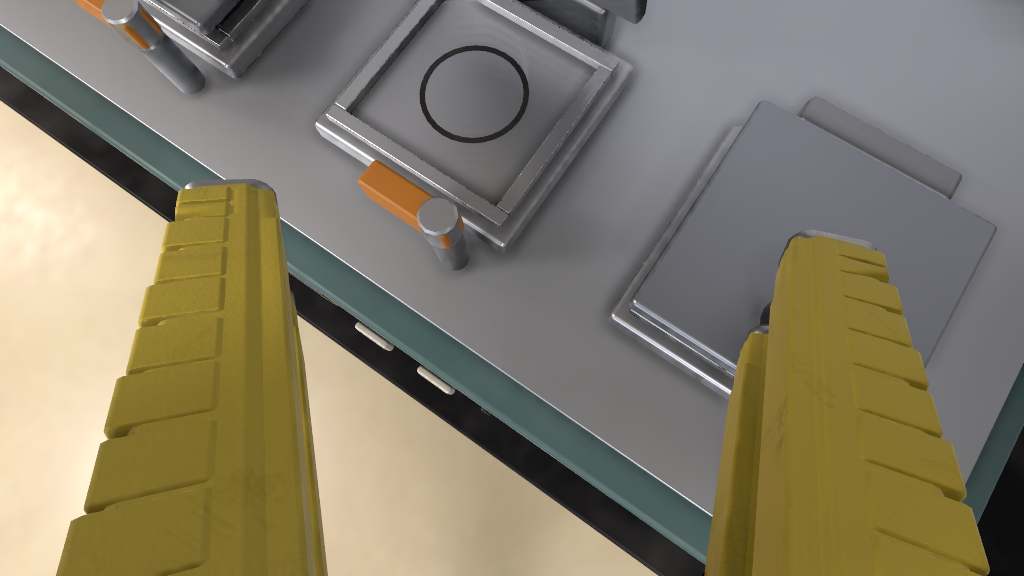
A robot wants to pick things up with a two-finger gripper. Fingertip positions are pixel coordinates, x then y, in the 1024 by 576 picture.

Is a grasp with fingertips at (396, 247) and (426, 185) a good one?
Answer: Yes

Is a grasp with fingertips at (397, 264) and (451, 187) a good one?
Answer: Yes

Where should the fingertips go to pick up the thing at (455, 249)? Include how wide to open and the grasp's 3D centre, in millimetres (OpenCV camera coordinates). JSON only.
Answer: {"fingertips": [[395, 251], [446, 191]], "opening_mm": 38, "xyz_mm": [-44, -32, 267]}

